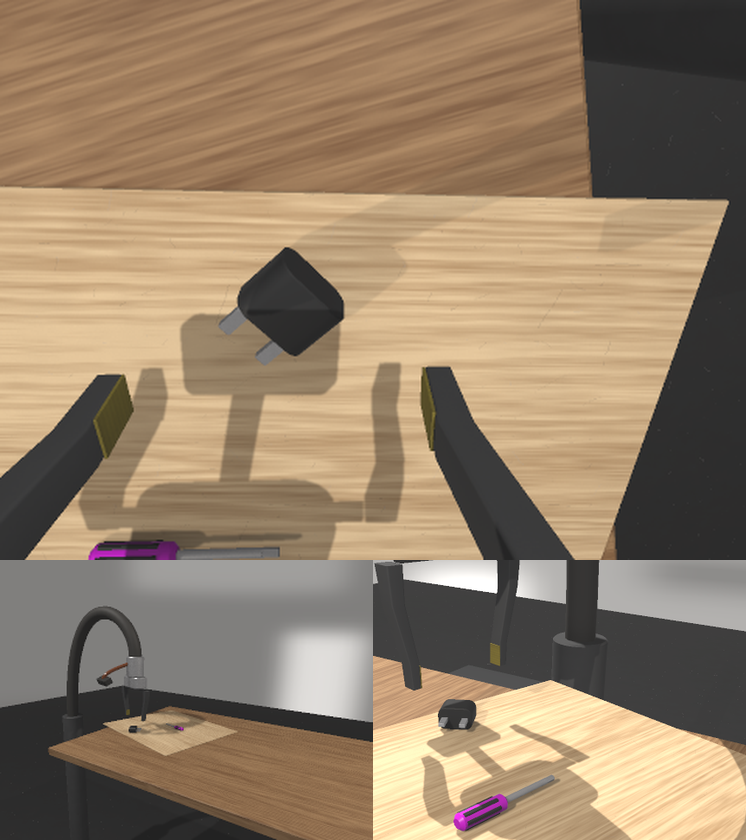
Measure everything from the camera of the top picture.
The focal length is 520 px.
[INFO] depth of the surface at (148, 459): 10.7 inches
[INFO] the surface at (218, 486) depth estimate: 11.1 inches
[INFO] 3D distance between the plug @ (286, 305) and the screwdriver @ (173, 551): 7.2 inches
